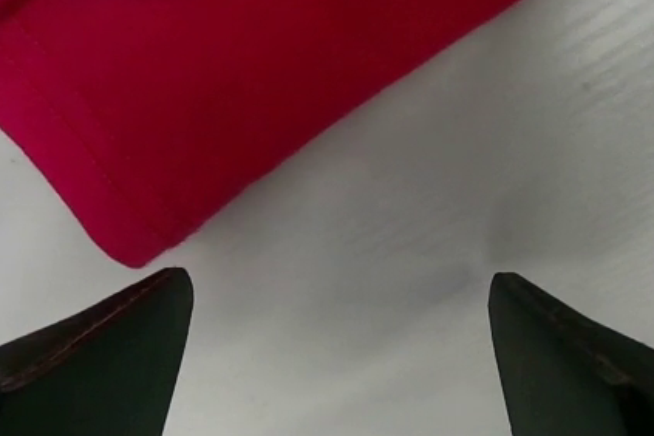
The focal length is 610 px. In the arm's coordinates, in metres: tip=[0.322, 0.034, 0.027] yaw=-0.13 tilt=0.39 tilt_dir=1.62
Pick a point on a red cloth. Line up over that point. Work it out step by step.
Red cloth: at (163, 8)
Spot straight below the gripper: (344, 255)
Error right in the picture: about -0.036 m
Error up in the picture: about 0.065 m
Picture right, in the arm's axes = (cos(yaw), sin(yaw)) = (cos(-0.13), sin(-0.13)) = (0.992, -0.130)
Picture up, in the arm's axes = (-sin(yaw), cos(yaw)) = (0.130, 0.992)
Move = error right * picture right + error up * picture up = -0.036 * (0.992, -0.130) + 0.065 * (0.130, 0.992) = (-0.027, 0.069) m
Goal = tip + move = (0.322, 0.034) + (-0.027, 0.069) = (0.295, 0.103) m
Length of the move = sqrt((-0.027)^2 + 0.069^2) = 0.074 m
Already lined up (within 0.02 m)? 0.074 >= 0.02, so no
